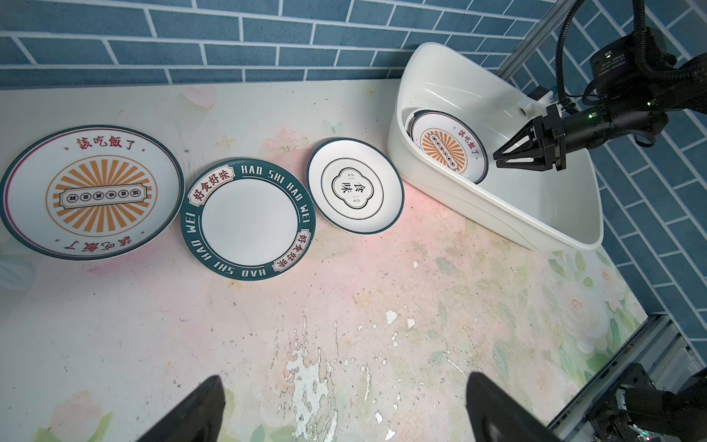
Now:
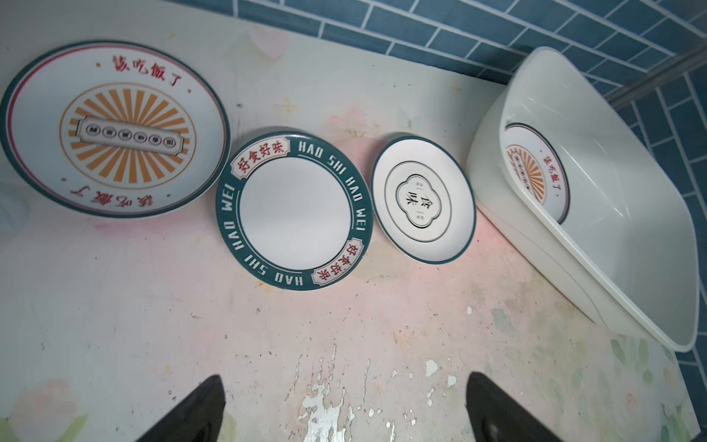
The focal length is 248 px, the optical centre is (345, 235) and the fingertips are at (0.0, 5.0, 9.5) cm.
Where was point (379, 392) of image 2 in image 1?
[350, 345]
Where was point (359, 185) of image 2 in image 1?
[297, 187]
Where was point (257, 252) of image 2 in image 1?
[223, 258]
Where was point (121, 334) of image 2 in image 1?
[126, 346]
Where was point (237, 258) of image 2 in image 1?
[207, 266]
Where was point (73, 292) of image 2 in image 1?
[81, 323]
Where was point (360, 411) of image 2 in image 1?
[336, 363]
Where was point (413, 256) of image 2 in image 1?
[356, 232]
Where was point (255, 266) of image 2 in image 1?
[223, 269]
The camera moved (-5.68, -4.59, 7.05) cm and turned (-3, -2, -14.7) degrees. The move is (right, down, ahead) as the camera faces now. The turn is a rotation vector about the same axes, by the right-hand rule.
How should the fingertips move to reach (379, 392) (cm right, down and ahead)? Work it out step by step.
Same point in image 1: (350, 345)
Lens distortion: small
With the camera's turn undone = (350, 345) rotated by (3, 2, 14.7) degrees = (333, 329)
Parallax in y = 329 - 392 = -63 px
Pixels from centre = 329 - 235 = 94 px
Depth = (focal length · move down - pixels from centre · move ahead) / parallax = (248 · (-4.59) - 94 · 7.05) / (-63) = (-1138.32 - 662.7) / (-63) = -1801.02 / (-63) = 28.6 cm
Right of the camera ≈ 3.9 cm
Down from the camera ≈ 16.9 cm
Offset = (right, down, depth) - fingertips = (3.9, 16.9, 28.6) - (0.0, 5.0, 9.5) = (3.9, 11.9, 19.1) cm
Between the fingers? no
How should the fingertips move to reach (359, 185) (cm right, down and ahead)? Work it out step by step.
Same point in image 1: (297, 187)
Lens distortion: small
With the camera's turn undone = (297, 187) rotated by (3, 2, 14.7) degrees = (321, 164)
Parallax in x = 321 - 359 = -38 px
Pixels from centre = 321 - 345 = -24 px
Depth = (focal length · move right - pixels from centre · move ahead) / parallax = (248 · (-5.68) - (-24) · 7.05) / (-38) = (-1408.64 - (-169.2)) / (-38) = -1239.44 / (-38) = 32.6 cm
Right of the camera ≈ 1.8 cm
Down from the camera ≈ -6.1 cm
Offset = (right, down, depth) - fingertips = (1.8, -6.1, 32.6) - (0.0, 5.0, 9.5) = (1.8, -11.1, 23.1) cm
Between the fingers? no
